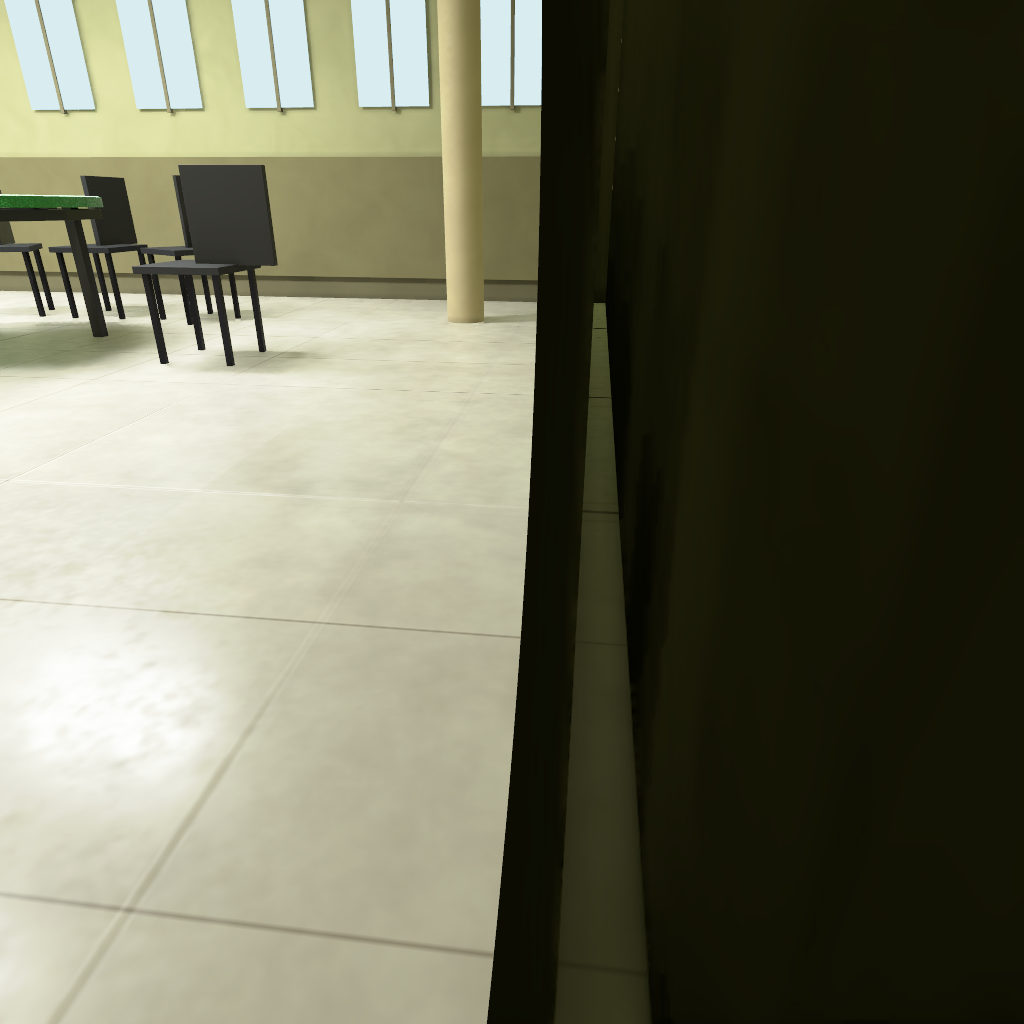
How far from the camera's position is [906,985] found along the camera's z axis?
0.190 metres

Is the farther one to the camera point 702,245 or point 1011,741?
point 702,245

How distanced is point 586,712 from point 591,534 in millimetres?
657

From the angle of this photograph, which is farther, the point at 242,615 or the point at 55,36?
the point at 55,36

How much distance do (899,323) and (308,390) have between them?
2986 millimetres

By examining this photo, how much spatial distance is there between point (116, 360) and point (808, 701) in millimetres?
4014

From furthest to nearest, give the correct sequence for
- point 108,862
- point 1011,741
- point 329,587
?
point 329,587, point 108,862, point 1011,741

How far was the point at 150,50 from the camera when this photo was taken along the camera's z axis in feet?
17.328

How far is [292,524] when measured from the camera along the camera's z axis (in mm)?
1734

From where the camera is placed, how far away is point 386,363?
3493 millimetres

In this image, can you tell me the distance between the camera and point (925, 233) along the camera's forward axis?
0.203m

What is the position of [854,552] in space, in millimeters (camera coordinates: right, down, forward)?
(124, 15, 243)

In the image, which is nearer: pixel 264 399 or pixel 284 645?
pixel 284 645

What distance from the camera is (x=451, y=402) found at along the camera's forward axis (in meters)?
2.811

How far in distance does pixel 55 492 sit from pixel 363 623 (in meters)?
1.201

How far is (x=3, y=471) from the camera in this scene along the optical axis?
2063 mm

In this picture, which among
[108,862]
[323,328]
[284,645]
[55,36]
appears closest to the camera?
[108,862]

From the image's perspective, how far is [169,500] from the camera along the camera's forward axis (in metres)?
1.869

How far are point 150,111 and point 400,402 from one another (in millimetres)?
4621

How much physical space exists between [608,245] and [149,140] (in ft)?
12.838

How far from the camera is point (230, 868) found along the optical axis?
2.743 ft

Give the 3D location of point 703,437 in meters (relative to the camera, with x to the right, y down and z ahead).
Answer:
(0.162, -0.063, 0.569)

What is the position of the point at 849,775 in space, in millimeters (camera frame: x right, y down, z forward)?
(119, 93, 237)
